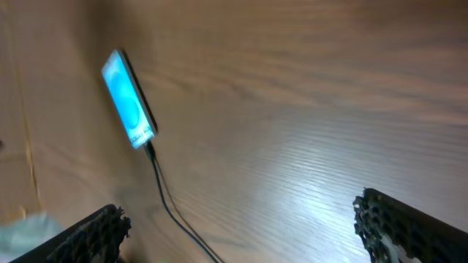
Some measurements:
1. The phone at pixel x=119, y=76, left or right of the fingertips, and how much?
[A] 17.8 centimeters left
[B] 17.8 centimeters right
A
